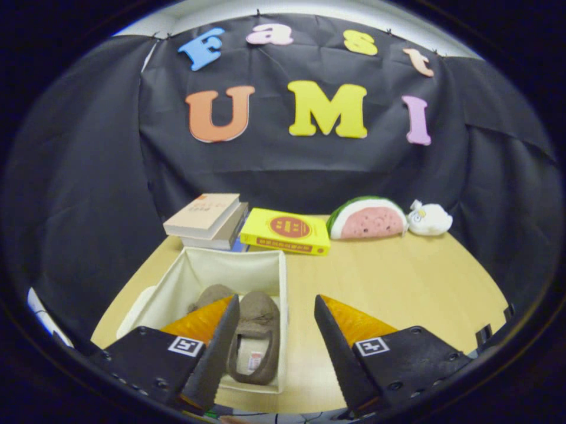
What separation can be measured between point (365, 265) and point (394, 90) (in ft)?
3.115

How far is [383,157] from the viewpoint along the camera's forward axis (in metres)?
0.780

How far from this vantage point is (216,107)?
73.0 cm

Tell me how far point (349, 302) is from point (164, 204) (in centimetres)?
99.7

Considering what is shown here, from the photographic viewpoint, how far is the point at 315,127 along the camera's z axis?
761 millimetres

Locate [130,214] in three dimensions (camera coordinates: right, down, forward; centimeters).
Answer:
(-76.8, 1.1, 72.6)

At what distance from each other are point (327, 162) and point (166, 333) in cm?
86.7

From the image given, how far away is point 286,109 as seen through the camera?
2.401 ft

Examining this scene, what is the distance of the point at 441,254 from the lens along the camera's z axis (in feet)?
1.558

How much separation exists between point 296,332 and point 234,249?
304mm

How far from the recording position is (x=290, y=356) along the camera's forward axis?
23.8 cm

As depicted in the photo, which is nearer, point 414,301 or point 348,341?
point 348,341

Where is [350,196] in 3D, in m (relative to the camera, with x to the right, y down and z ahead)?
(0.326, -0.084, 0.878)

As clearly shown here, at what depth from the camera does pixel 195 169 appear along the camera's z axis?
0.837 meters

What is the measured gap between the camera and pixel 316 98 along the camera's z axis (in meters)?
0.697

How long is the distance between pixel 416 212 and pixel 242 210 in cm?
67.7

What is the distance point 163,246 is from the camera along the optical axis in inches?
21.67

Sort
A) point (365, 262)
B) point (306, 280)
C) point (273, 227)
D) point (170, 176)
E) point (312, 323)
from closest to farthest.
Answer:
1. point (312, 323)
2. point (306, 280)
3. point (365, 262)
4. point (273, 227)
5. point (170, 176)

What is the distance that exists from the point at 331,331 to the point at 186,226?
48.3cm

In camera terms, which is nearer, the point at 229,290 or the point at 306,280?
the point at 229,290

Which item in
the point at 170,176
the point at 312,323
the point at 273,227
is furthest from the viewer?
the point at 170,176

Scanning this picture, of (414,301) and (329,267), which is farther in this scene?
(329,267)

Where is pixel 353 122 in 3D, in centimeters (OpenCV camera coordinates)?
(32.0, -47.0, 73.4)
